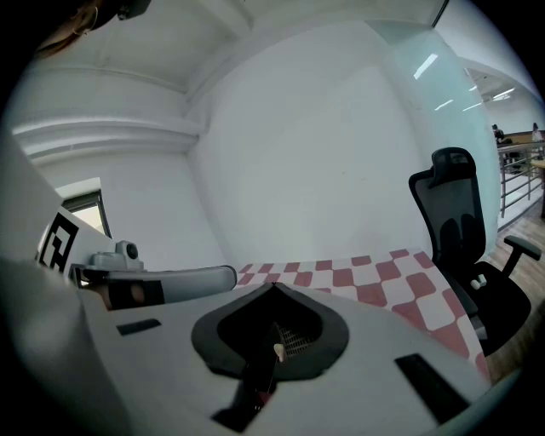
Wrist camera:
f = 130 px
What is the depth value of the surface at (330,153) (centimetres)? 83.4 centimetres
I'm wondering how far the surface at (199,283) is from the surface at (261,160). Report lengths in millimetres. 1109 millimetres
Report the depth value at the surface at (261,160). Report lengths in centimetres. 104.7 centimetres
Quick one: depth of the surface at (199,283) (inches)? 3.2 inches
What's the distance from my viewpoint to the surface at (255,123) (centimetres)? 96.3 centimetres
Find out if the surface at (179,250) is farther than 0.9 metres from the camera yep
